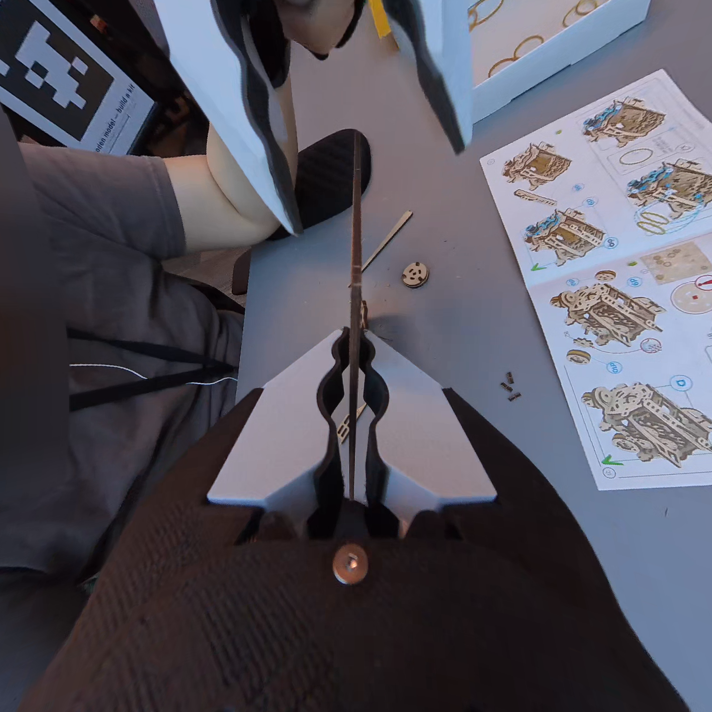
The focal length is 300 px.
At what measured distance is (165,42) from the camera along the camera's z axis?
9.4 cm

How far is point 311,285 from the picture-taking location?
14.44 inches

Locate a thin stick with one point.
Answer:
(386, 241)

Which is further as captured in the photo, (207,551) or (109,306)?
(109,306)

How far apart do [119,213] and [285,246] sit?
180 millimetres

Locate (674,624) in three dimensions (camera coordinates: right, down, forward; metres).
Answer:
(0.171, 0.144, 0.160)

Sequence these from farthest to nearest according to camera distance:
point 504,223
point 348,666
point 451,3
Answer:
point 504,223 > point 451,3 > point 348,666

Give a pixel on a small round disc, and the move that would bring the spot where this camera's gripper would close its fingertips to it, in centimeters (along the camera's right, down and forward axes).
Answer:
(415, 274), offset (6.0, -6.6, 14.0)

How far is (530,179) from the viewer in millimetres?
270

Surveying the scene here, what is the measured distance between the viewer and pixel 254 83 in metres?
0.097

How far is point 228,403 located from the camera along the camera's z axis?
0.380 metres

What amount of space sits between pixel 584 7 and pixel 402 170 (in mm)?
218

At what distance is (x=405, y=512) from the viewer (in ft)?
0.230

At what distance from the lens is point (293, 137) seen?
1.067 ft

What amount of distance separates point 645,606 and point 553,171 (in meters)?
0.316

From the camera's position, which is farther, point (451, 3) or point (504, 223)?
point (504, 223)

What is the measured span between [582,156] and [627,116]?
0.136ft

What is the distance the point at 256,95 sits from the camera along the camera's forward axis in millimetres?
100

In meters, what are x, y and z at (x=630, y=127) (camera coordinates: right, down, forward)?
(0.223, -0.185, 0.242)
